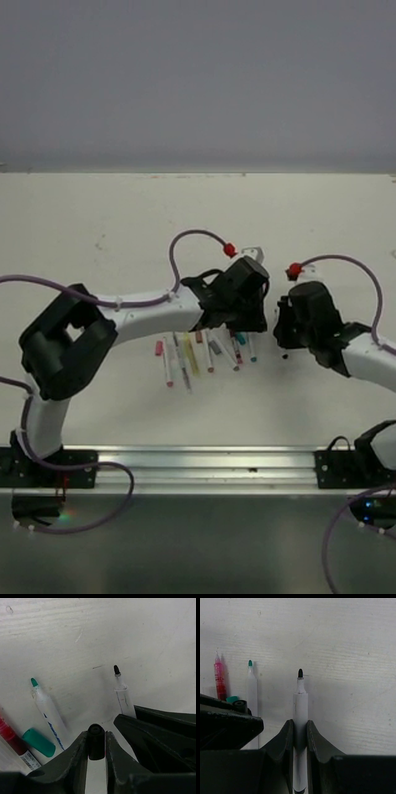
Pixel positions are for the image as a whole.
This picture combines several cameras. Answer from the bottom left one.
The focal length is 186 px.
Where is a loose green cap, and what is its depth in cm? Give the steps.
Location: (38, 742)
Edges: (25, 731), (53, 754)
Size in pixels = sqrt((53 - 25)^2 + (754 - 731)^2) = 36 px
True size: about 3.4 cm
Depth = focal length * true size / size in pixels = 186 * 3.4 / 36 = 17.6 cm
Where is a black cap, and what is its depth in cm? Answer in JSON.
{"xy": [96, 732], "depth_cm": 12.8}
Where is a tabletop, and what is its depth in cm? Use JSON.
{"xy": [168, 630], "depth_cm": 20.6}
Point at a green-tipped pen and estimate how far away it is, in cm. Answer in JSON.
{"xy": [49, 712], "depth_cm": 16.6}
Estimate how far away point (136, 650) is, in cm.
19.3
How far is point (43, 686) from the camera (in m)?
0.159
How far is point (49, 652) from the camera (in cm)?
15.4
